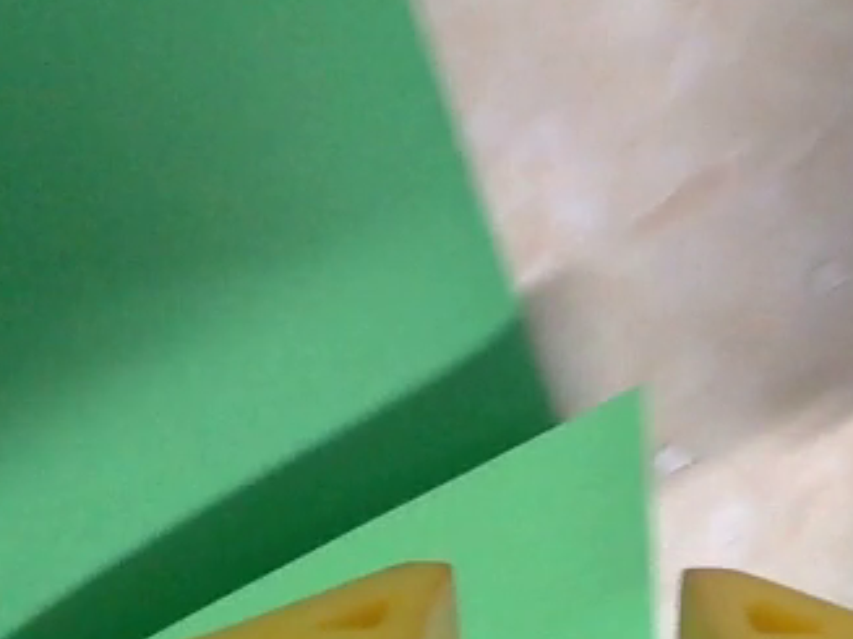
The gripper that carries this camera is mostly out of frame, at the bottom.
The camera is separated from the green paper @ (126,298) by 11.6 centimetres.
The lateral move that lines the hand up with the green paper @ (126,298) is 5.0 centimetres left.
To line up on the green paper @ (126,298), the camera view shows the gripper should go up.
